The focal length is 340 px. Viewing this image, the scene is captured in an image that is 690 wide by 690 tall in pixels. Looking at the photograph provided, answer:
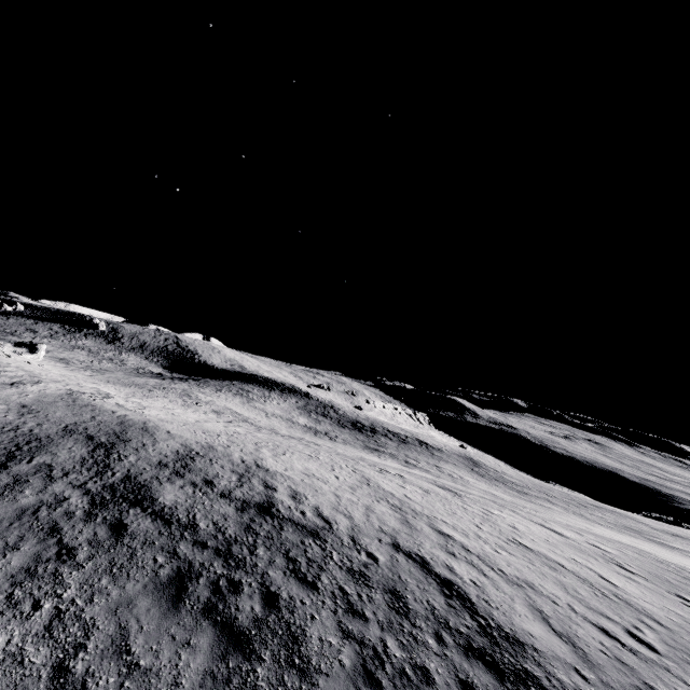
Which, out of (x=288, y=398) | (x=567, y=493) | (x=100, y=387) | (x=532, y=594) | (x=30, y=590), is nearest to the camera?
(x=30, y=590)

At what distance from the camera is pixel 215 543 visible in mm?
8664

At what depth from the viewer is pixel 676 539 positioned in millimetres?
42531

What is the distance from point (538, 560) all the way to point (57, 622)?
14.6m

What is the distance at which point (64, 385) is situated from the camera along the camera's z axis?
62.7 feet

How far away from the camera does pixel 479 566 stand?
1109 cm

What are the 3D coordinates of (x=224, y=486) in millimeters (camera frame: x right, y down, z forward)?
(-4078, 4809, 11703)

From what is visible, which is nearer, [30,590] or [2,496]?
[30,590]

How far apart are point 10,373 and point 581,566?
2727cm

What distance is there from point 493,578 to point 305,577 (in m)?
6.16

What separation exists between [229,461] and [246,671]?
28.8ft

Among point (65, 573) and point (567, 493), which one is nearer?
point (65, 573)

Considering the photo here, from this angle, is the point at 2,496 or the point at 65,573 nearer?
the point at 65,573

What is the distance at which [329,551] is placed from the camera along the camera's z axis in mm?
9562

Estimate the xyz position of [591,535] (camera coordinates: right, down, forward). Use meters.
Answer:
(15.29, 11.81, 21.41)

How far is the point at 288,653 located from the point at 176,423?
14.4 metres

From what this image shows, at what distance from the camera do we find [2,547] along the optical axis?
690 cm

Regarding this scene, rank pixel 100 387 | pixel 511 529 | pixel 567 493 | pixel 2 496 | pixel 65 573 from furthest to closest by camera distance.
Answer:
pixel 567 493, pixel 100 387, pixel 511 529, pixel 2 496, pixel 65 573

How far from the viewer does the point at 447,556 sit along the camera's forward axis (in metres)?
11.1

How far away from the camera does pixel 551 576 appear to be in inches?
466

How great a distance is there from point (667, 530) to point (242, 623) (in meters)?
64.1

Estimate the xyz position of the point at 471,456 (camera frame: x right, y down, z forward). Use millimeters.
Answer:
(24510, 21589, 66750)

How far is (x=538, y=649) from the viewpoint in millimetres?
7977
